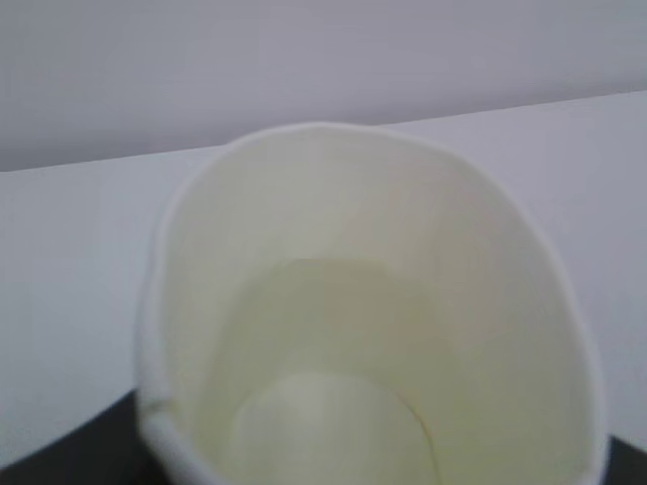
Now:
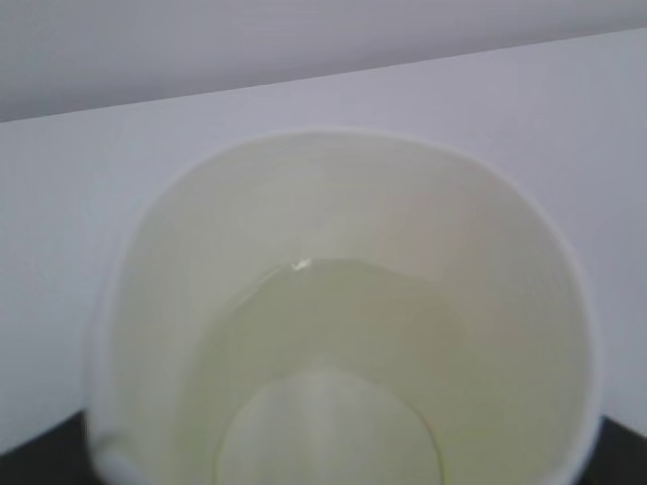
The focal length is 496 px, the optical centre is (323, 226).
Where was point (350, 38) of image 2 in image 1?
[336, 101]
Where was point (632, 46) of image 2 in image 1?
[595, 117]
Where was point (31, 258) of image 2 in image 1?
[31, 313]
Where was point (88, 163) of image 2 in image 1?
[86, 217]
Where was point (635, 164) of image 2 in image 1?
[591, 236]
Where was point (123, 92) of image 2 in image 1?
[120, 144]
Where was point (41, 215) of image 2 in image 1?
[40, 270]
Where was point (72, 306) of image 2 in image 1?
[69, 364]
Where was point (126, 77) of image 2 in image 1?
[124, 131]
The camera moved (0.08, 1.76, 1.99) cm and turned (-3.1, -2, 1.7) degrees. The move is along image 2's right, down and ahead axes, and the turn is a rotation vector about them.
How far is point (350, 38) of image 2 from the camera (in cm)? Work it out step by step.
Match in image 1: (336, 101)
Lens distortion: small
Without the rotation = (336, 101) rotated by (3.1, 2, -1.7) degrees = (350, 71)
Shift in y = 71 - 38 = 33 px
Pixels from centre = 71 - 226 = -155 px
Depth = (focal length × move down - pixels from centre × move ahead) / shift = (496 × 1.76 - (-155) × 1.99) / 33 = (872.96 - (-308.45)) / 33 = 1181.41 / 33 = 35.8 cm
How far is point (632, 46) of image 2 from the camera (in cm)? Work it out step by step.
Match in image 1: (595, 117)
Lens distortion: small
Without the rotation = (595, 117) rotated by (3.1, 2, -1.7) degrees = (618, 77)
Shift in y = 77 - 46 = 31 px
Pixels from centre = 77 - 226 = -149 px
Depth = (focal length × move down - pixels from centre × move ahead) / shift = (496 × 1.76 - (-149) × 1.99) / 31 = (872.96 - (-296.51)) / 31 = 1169.47 / 31 = 37.7 cm
